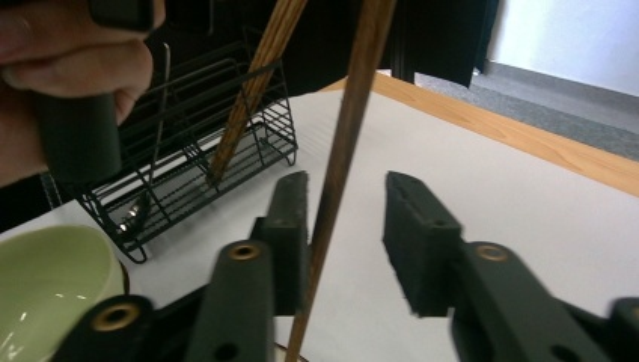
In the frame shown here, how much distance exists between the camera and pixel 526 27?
152.2 centimetres

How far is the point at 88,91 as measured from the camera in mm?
105

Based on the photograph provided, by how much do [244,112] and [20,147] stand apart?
0.205m

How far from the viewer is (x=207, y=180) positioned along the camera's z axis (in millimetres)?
327

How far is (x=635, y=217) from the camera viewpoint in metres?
0.267

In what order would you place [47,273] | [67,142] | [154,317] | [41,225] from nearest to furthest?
[154,317] < [67,142] < [47,273] < [41,225]

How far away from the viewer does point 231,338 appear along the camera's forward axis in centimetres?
5.0

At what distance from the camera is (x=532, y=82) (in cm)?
159.8

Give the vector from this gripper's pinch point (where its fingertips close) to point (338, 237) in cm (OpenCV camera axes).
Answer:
(0.9, 4.3, 18.6)

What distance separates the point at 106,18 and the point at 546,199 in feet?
1.120

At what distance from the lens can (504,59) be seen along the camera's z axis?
5.503ft

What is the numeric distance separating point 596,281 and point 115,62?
12.45 inches

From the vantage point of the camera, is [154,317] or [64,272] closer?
[154,317]

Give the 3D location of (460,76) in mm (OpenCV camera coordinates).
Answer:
(582, -428, 1331)

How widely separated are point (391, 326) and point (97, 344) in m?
0.216

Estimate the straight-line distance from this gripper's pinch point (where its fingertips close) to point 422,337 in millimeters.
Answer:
163

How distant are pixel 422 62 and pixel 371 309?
1390mm

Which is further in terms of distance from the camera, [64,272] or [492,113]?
[492,113]

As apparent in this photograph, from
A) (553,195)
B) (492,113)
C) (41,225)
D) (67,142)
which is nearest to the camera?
(67,142)

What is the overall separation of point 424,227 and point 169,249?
30.2 cm

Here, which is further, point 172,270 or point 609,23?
point 609,23

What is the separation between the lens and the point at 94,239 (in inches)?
8.86

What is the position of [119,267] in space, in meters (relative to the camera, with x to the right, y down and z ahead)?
(-0.132, 0.058, 0.216)

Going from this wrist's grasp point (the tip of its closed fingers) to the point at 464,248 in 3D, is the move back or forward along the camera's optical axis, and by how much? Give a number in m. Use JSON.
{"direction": "back", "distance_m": 0.040}

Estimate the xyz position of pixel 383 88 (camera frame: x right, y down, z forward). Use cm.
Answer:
(10.7, -15.1, 53.4)

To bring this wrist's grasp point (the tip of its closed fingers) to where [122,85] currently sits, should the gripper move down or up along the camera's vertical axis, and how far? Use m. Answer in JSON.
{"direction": "up", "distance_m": 0.042}

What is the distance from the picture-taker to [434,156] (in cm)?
36.3
